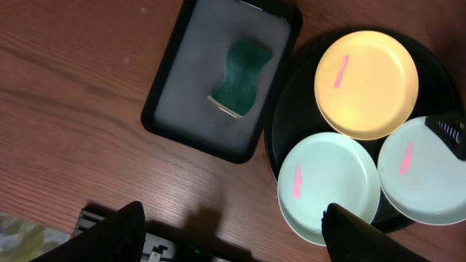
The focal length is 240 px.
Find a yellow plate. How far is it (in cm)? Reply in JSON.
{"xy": [366, 84], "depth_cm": 41.8}
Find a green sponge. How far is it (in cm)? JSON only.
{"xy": [234, 97], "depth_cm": 38.2}
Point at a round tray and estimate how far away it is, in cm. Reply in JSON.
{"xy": [296, 121], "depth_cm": 41.8}
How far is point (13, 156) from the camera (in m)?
0.397
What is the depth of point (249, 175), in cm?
42.0
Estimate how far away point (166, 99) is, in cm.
40.3
